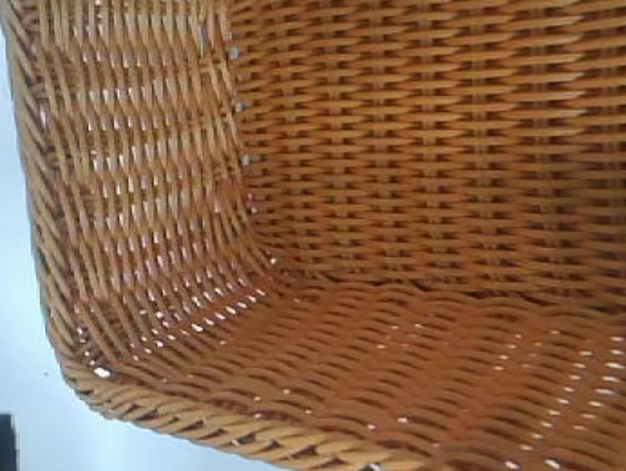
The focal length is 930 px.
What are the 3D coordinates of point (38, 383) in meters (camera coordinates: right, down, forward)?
(-0.151, 0.082, 0.525)

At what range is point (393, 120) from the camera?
1.044ft

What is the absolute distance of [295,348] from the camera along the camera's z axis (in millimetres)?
315

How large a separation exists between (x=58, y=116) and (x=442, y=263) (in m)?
0.146

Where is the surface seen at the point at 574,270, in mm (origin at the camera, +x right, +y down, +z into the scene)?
(79, 11, 277)

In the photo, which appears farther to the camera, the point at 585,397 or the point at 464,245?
the point at 464,245

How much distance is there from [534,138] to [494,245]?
0.125ft

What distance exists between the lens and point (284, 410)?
0.280 m

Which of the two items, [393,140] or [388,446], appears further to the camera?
[393,140]

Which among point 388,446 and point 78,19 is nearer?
point 388,446

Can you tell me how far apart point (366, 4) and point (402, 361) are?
12.3 centimetres

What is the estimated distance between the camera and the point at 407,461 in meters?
0.233

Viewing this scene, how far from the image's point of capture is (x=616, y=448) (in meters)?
0.216

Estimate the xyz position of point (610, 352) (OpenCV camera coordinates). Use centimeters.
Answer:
(8.3, 3.3, 25.6)

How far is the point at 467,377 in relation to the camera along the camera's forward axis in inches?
10.48

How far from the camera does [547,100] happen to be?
10.76 inches

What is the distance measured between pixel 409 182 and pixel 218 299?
0.097 metres

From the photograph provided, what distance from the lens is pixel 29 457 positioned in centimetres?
54.5

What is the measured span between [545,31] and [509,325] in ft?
0.292

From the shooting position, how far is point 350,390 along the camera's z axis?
0.919 ft

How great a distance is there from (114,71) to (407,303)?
0.453ft
